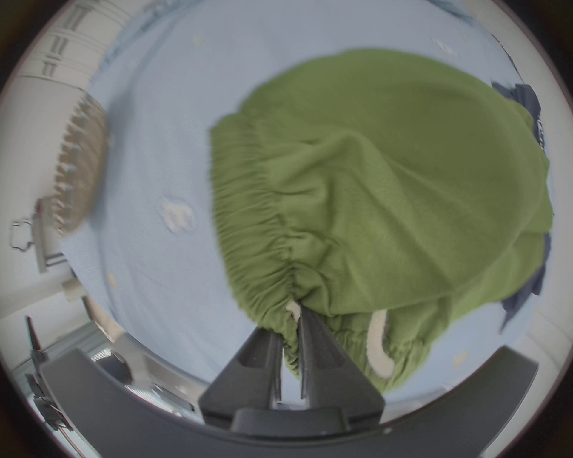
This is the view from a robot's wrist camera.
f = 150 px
Q1. So how far away from us is the point at x=152, y=225 in this picture?
A1. I'd estimate 14.1 cm.

Q2. Work out how far the point at x=180, y=308 is from the camera's viewpoint.
A2. 15.1 cm or so.

Q3. What's the distance to the point at x=178, y=189 from the camera position?
A3. Depth: 12.8 cm.

Q4. From the camera, how far is the point at x=150, y=270?
A4. The depth is 15.1 cm.

Q5. For this image, determine the depth of the point at x=163, y=268.
A5. 14.6 cm or so.

Q6. Tell me how far into the scene the point at x=209, y=241 sits, measured from the camera.
A6. Estimated at 12.8 cm.

Q7. What distance is the point at x=205, y=281 from the camera at?
A7. 13.6 cm.

